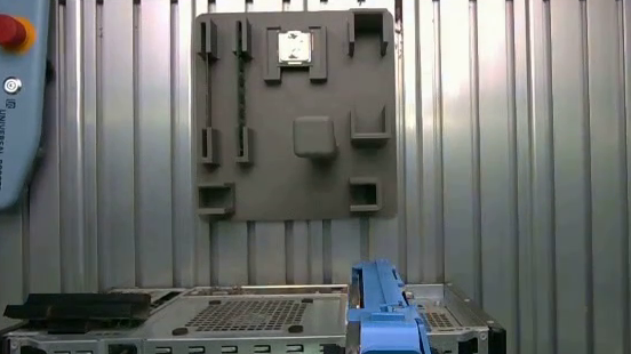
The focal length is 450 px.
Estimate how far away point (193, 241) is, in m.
0.471
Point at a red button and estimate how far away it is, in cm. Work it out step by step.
Position in the image: (12, 27)
Edge pixels: (9, 16), (9, 47)
Span in pixels = 47 - 16 = 31 px
Real span ≈ 2.8 cm
Distance = focal length * real span / span in pixels = 450 * 2.8 / 31 = 40.6 cm
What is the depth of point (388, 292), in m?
0.180
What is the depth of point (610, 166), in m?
0.475
